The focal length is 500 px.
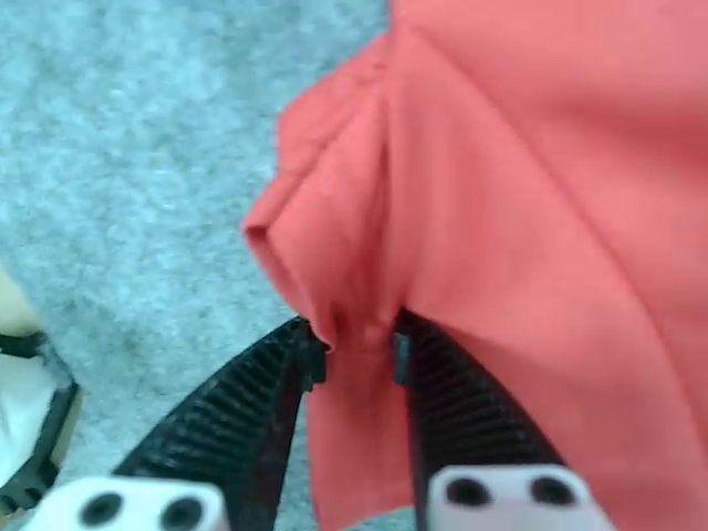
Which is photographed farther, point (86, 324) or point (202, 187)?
point (86, 324)

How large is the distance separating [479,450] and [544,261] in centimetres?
4.1

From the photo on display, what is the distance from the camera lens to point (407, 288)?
0.378 feet

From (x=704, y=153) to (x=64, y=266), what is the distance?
0.14 m

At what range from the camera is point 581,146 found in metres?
0.09

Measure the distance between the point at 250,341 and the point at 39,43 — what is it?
8.2 centimetres

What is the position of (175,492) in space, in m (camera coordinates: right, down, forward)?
(-0.026, 0.035, 0.075)

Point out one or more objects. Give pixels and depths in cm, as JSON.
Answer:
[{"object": "red shirt", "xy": [532, 200], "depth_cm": 9.8}]

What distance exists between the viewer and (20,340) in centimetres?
14.8

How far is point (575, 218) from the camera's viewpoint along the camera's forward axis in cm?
9.8

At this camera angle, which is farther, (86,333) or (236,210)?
(86,333)

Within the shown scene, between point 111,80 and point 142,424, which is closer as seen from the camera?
point 111,80

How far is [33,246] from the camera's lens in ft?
0.43

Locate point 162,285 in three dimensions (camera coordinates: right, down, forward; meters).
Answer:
(-0.048, 0.007, 0.130)

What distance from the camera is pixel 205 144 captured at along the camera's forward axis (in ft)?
0.36

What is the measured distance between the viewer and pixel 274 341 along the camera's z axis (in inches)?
4.55

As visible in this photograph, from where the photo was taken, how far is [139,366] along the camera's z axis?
144 mm

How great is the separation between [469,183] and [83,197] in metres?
0.09
